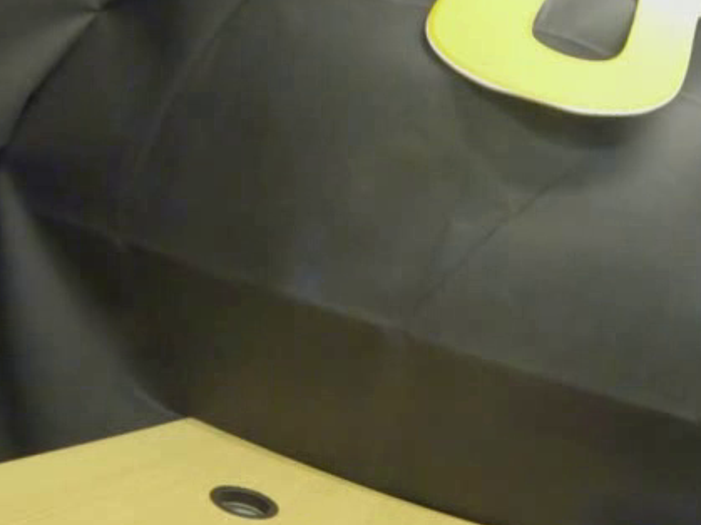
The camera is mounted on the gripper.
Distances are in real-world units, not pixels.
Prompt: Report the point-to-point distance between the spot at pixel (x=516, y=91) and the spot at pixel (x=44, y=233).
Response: about 0.579 meters

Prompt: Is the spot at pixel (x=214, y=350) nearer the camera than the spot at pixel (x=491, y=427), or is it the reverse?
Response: the spot at pixel (x=491, y=427)

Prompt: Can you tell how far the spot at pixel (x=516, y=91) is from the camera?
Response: about 0.543 meters

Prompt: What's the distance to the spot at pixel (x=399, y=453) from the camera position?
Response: about 0.523 meters

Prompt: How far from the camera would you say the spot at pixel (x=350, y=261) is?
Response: about 0.554 meters

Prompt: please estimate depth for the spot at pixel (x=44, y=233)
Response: about 0.596 meters

